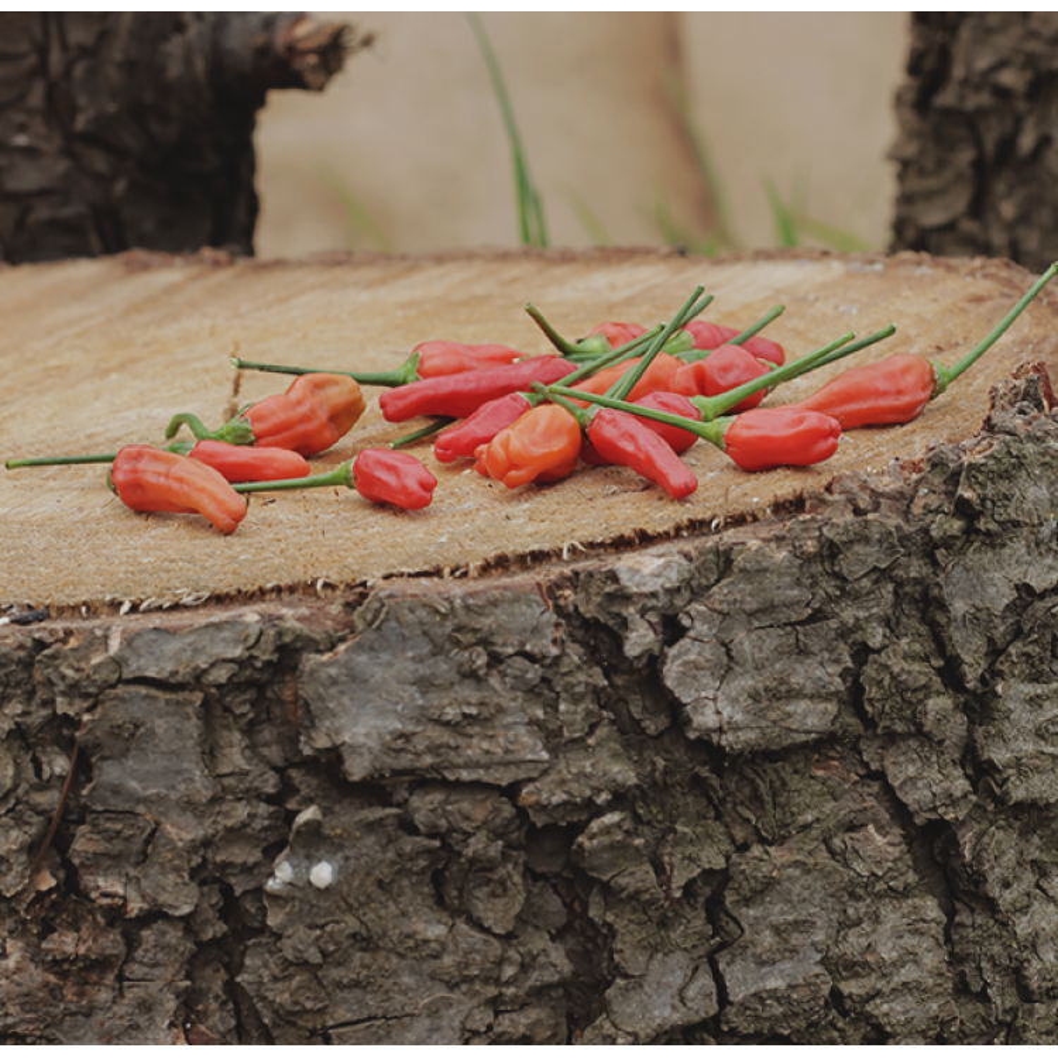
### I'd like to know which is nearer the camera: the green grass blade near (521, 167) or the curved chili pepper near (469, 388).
the curved chili pepper

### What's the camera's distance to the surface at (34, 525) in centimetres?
40.4 cm

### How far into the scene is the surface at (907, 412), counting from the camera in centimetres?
42.3 cm

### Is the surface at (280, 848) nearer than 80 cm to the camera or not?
yes

